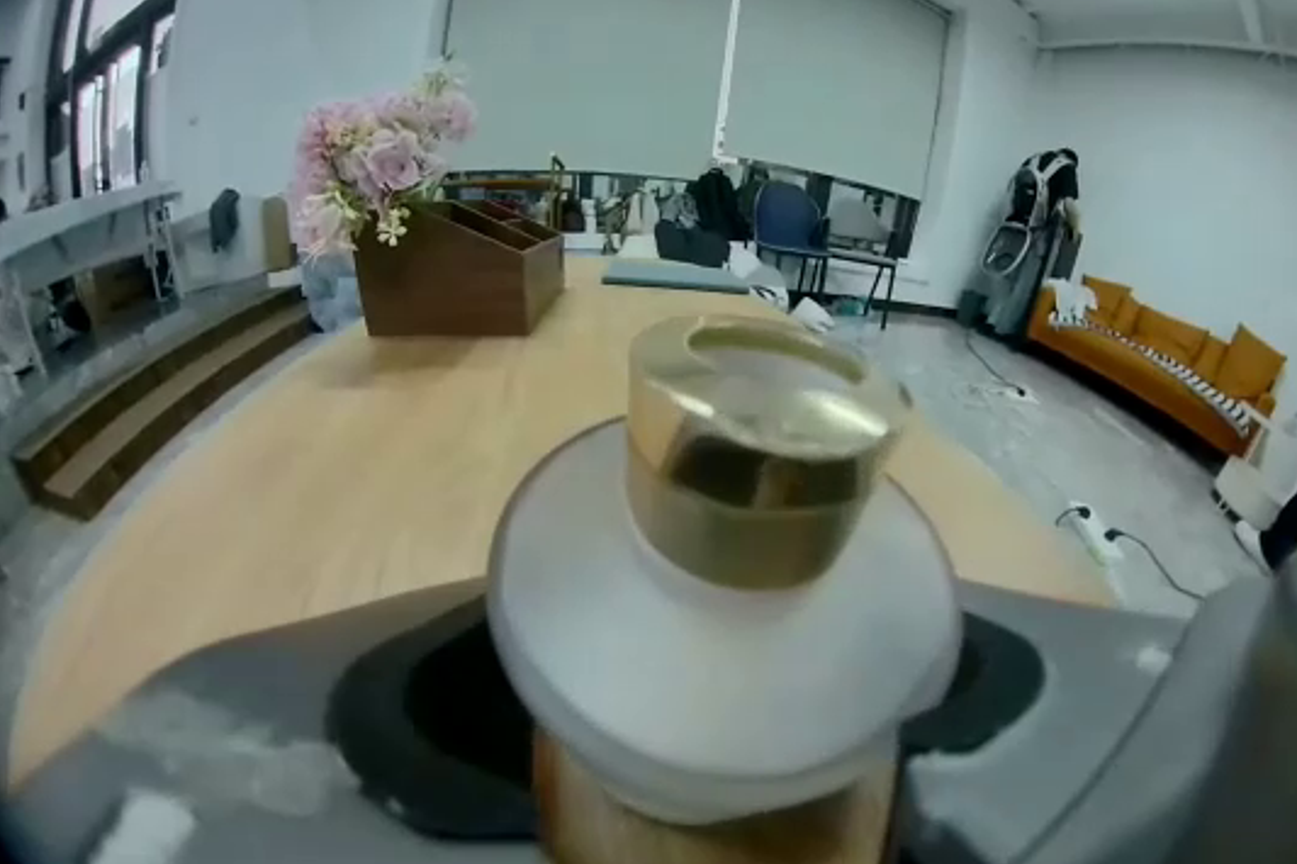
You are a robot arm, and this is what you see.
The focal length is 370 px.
the gold cap width, estimated - 4.8 cm
the gold cap observed depth - 6.2 cm
